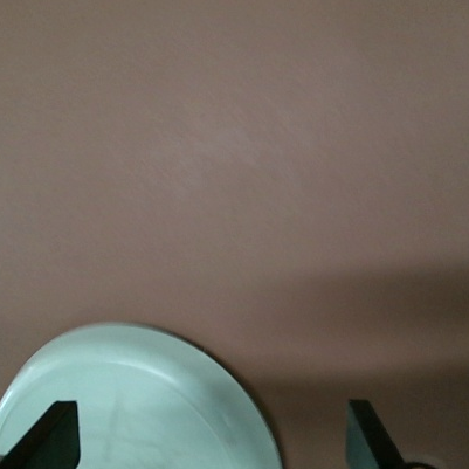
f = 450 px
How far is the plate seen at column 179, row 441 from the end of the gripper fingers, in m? 0.09m, roughly.
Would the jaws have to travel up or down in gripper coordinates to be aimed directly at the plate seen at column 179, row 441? Shift down.
